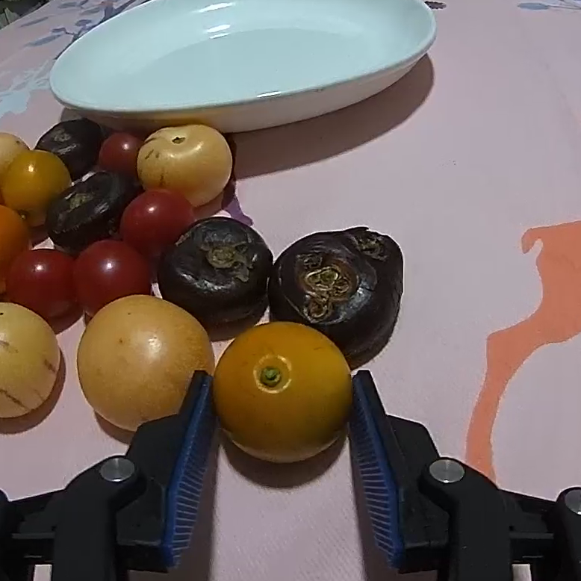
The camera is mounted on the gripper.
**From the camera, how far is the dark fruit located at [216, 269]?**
14.9 centimetres

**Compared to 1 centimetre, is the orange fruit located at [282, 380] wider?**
yes

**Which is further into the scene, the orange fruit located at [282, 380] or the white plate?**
the white plate

